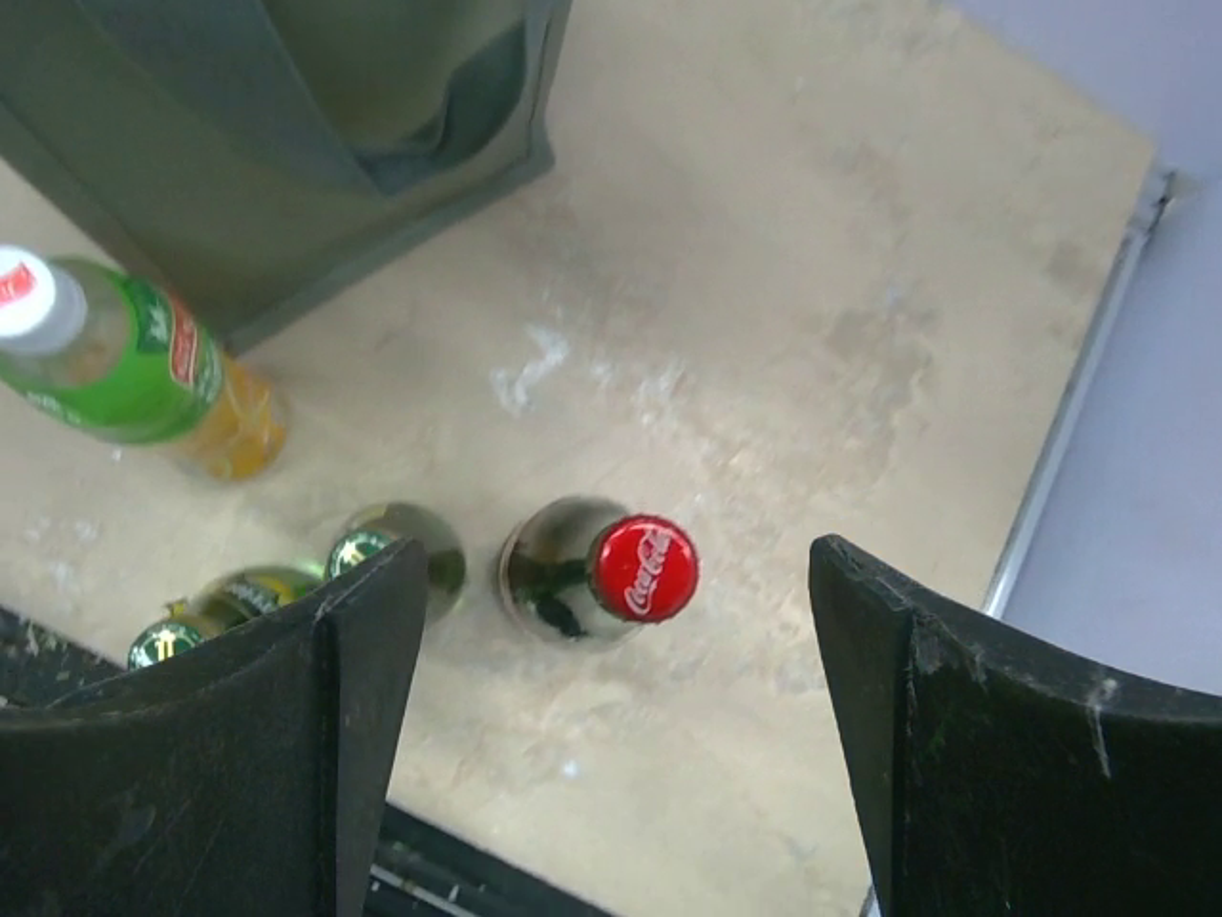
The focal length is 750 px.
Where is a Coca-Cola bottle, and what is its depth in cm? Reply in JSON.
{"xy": [592, 572], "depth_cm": 18.8}
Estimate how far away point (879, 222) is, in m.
0.551
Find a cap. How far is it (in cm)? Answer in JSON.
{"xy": [646, 564], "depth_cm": 18.5}
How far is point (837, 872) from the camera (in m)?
0.472
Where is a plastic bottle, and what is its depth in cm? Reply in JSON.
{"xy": [104, 352], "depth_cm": 24.9}
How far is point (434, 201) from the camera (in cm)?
47.1
